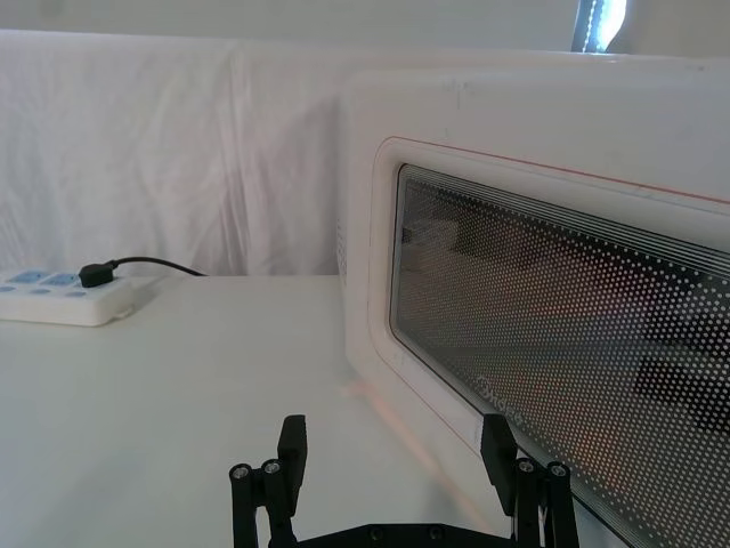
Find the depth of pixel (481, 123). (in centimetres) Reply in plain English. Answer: 21.4cm.
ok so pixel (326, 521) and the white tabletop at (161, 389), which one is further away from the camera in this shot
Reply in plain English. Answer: The white tabletop at (161, 389), I'd say.
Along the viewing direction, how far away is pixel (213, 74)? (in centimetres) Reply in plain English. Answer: 58.9cm, roughly.
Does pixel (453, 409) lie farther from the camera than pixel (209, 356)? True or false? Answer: false
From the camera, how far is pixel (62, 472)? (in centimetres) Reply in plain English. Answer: I'd say 28.9cm.
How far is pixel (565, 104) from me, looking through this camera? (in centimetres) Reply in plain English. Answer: That's 17.4cm.
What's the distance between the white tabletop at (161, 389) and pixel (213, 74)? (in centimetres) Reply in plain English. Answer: I get 41.8cm.
